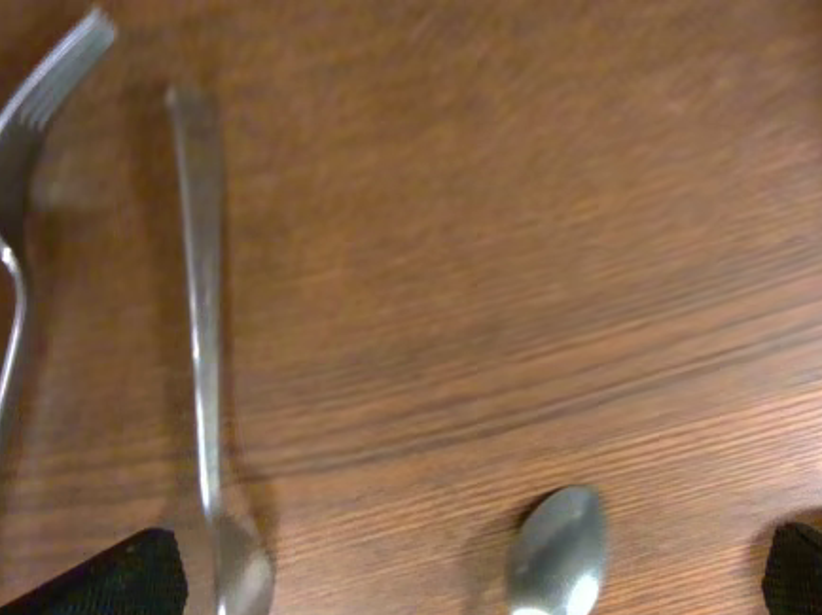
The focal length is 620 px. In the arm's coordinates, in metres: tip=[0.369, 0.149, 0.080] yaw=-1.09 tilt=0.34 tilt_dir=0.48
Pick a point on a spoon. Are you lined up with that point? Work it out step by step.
Spoon: at (559, 551)
Going straight down, the gripper lands at: (475, 417)
Error right in the picture ≈ 0.026 m
Error up in the picture ≈ -0.038 m
Picture right, in the arm's axes = (cos(yaw), sin(yaw)) = (cos(-1.09), sin(-1.09)) = (0.462, -0.887)
Picture up, in the arm's axes = (-sin(yaw), cos(yaw)) = (0.887, 0.462)
Move = error right * picture right + error up * picture up = 0.026 * (0.462, -0.887) + (-0.038) * (0.887, 0.462) = (-0.022, -0.041) m
New position = tip + move = (0.369, 0.149) + (-0.022, -0.041) = (0.347, 0.108) m
Length of the move = sqrt((-0.022)^2 + (-0.041)^2) = 0.047 m
Lined up (within 0.02 m)? 0.047 >= 0.02, so no
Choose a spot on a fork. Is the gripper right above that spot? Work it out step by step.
Fork: at (12, 148)
Going straight down, the gripper lands at: (475, 417)
Error right in the picture ≈ -0.132 m
Error up in the picture ≈ 0.077 m
Picture right, in the arm's axes = (cos(yaw), sin(yaw)) = (cos(-1.09), sin(-1.09)) = (0.462, -0.887)
Picture up, in the arm's axes = (-sin(yaw), cos(yaw)) = (0.887, 0.462)
Move = error right * picture right + error up * picture up = -0.132 * (0.462, -0.887) + 0.077 * (0.887, 0.462) = (0.007, 0.153) m
New position = tip + move = (0.369, 0.149) + (0.007, 0.153) = (0.376, 0.302) m
Length of the move = sqrt(0.007^2 + 0.153^2) = 0.153 m
Lined up (within 0.02 m)? 0.153 >= 0.02, so no
